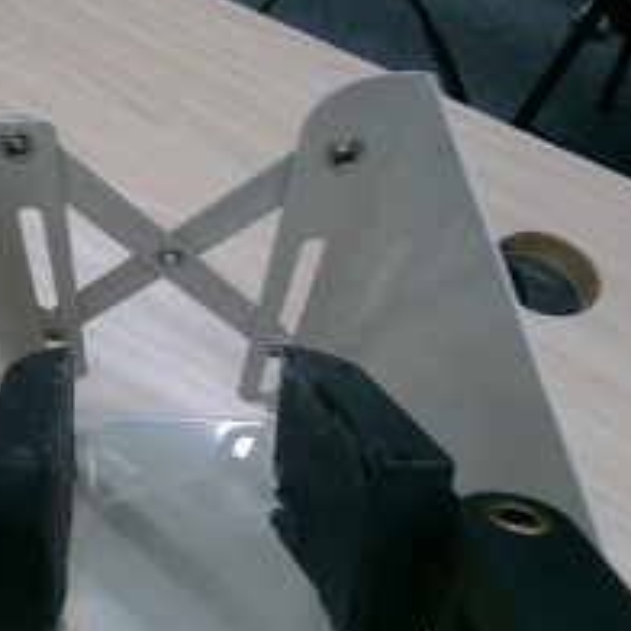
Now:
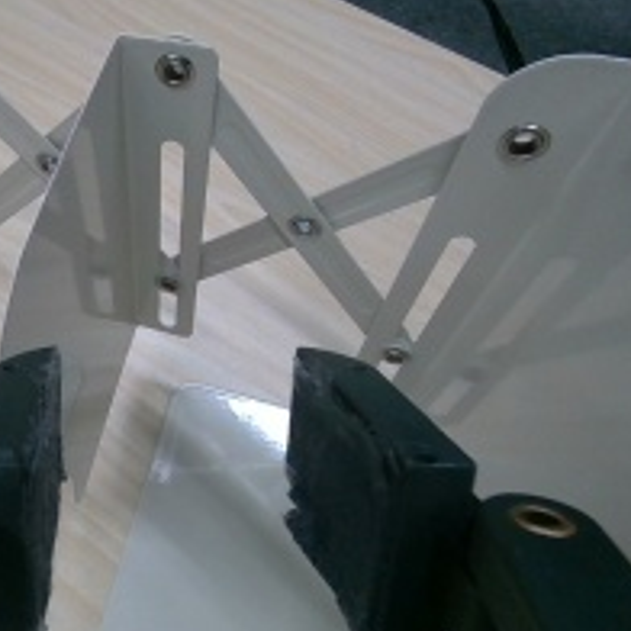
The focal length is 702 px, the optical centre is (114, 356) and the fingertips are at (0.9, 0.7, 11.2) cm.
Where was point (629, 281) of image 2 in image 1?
[456, 243]
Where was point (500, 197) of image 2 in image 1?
[336, 200]
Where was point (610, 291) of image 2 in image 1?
[443, 254]
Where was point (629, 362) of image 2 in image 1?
[470, 309]
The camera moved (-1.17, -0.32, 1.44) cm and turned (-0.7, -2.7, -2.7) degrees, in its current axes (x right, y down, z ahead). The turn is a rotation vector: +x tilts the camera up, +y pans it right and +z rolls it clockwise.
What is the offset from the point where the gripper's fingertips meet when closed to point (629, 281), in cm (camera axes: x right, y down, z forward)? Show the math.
Match in image 1: (456, 243)
Lens distortion: small
Without the rotation = (456, 243) rotated by (0.7, 2.7, 2.7) degrees = (504, 249)
Disparity in x = 504 - 629 = -125 px
Pixels from centre = 504 - 114 = 390 px
Depth = (focal length * move right - pixels from centre * move ahead) / disparity = (702 * (-1.17) - 390 * 1.44) / (-125) = (-821.34 - 561.6) / (-125) = -1382.94 / (-125) = 11.1 cm
Right of the camera = (x - centre x) * depth / focal length = (629 - 114) * 11.1 / 702 = 8.1 cm
Down from the camera = (y - centre y) * depth / focal length = (281 - 356) * 11.1 / 702 = -1.2 cm
Offset = (right, down, depth) - fingertips = (8.1, -1.2, 11.1) - (0.9, 0.7, 11.2) = (7.2, -1.9, -0.1) cm
Would closing now pinch that exact spot? no
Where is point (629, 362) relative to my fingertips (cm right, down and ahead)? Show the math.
Match in image 1: (470, 309)
Lens distortion: small
Without the rotation = (470, 309) rotated by (0.7, 2.7, 2.7) degrees = (515, 317)
Disparity in x = 515 - 629 = -114 px
Pixels from centre = 515 - 114 = 401 px
Depth = (focal length * move right - pixels from centre * move ahead) / disparity = (702 * (-1.17) - 401 * 1.44) / (-114) = (-821.34 - 577.44) / (-114) = -1398.78 / (-114) = 12.3 cm
Right of the camera = (x - centre x) * depth / focal length = (629 - 114) * 12.3 / 702 = 9.0 cm
Down from the camera = (y - centre y) * depth / focal length = (362 - 356) * 12.3 / 702 = 0.1 cm
Offset = (right, down, depth) - fingertips = (9.0, 0.1, 12.3) - (0.9, 0.7, 11.2) = (8.1, -0.6, 1.1) cm
Would closing now pinch that exact spot? no
